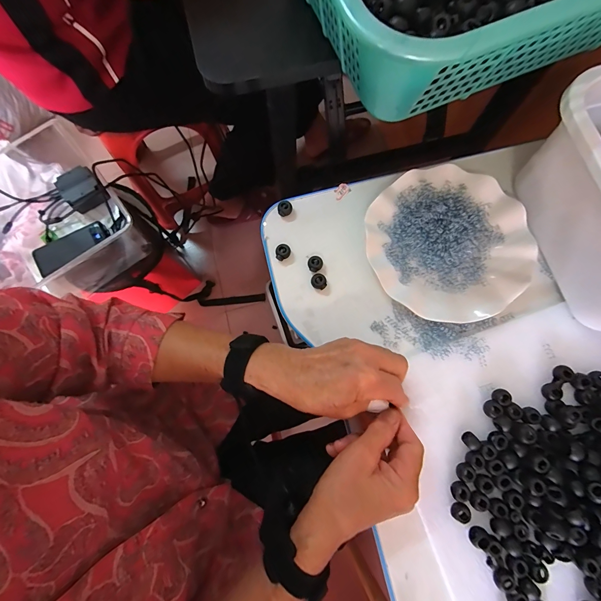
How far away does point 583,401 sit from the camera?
1.057 feet

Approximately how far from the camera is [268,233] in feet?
1.253

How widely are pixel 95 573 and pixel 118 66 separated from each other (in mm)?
707

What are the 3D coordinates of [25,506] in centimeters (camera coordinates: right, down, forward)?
(-17.1, 12.8, 19.3)

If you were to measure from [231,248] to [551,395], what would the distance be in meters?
0.987

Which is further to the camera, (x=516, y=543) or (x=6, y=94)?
(x=6, y=94)

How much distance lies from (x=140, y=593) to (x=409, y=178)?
469mm

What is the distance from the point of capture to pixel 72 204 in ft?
2.285

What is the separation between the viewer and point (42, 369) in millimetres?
249

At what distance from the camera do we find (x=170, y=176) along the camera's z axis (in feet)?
3.860

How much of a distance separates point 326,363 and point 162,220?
0.967m

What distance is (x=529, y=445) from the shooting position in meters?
0.304

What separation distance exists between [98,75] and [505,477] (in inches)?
32.33

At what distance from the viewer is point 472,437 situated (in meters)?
0.316

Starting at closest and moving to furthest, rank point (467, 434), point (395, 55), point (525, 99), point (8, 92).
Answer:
point (395, 55), point (467, 434), point (525, 99), point (8, 92)

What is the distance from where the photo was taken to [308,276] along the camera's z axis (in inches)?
14.54

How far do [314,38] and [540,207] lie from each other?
1.005 feet

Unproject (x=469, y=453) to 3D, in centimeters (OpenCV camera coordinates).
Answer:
(17.2, 15.5, 31.6)

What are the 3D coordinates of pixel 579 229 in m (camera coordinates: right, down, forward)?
(0.269, -0.068, 0.299)

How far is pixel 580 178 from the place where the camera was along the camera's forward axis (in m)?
0.279

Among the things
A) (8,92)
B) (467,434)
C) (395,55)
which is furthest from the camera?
(8,92)

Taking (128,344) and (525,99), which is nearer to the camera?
(128,344)

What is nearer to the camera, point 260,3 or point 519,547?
point 519,547
